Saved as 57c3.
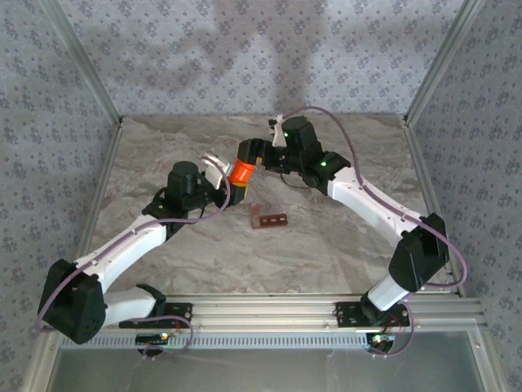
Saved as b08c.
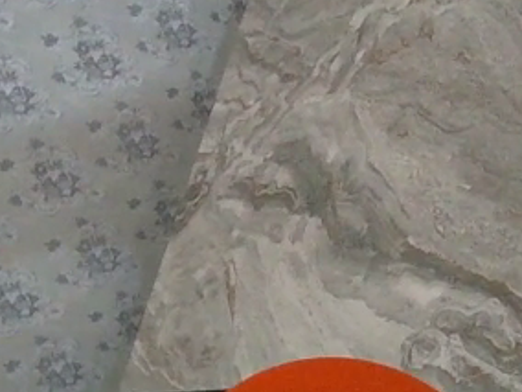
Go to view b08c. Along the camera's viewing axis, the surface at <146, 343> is 65.0cm out.
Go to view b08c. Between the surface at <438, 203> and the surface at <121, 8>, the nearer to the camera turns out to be the surface at <438, 203>.
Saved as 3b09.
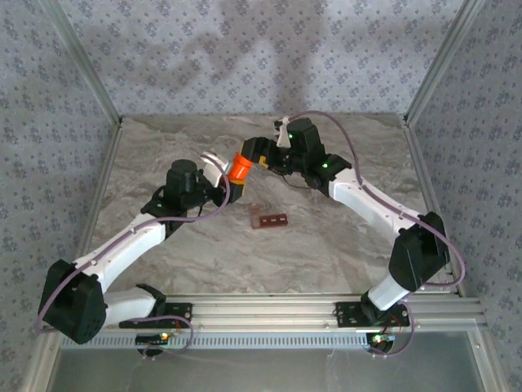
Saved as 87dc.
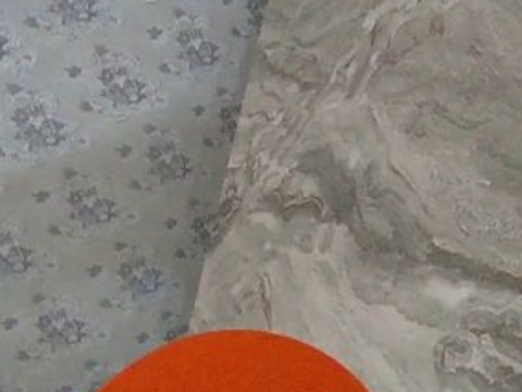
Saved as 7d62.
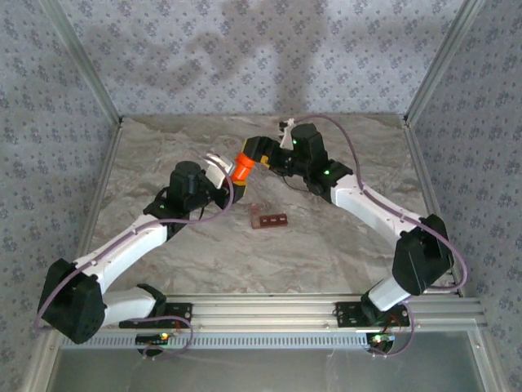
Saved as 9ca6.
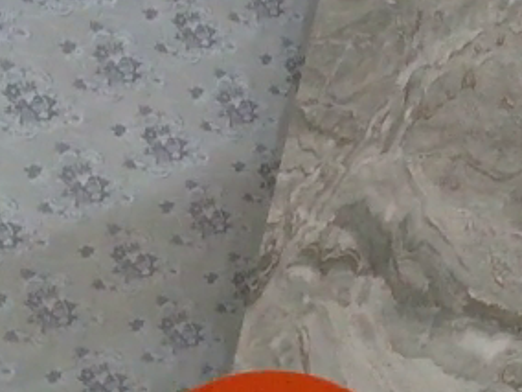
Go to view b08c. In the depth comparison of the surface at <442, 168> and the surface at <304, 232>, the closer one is the surface at <442, 168>.
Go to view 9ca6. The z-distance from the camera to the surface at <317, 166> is 63.0cm.
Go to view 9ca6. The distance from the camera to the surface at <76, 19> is 66.1cm.
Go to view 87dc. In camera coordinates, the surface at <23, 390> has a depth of 66.5cm.
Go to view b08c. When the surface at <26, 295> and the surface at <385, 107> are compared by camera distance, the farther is the surface at <26, 295>.
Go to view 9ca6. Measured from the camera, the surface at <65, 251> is 66.5cm away.
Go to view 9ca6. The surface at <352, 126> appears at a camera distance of 59.8cm.
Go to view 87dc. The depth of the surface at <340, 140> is 53.8cm.
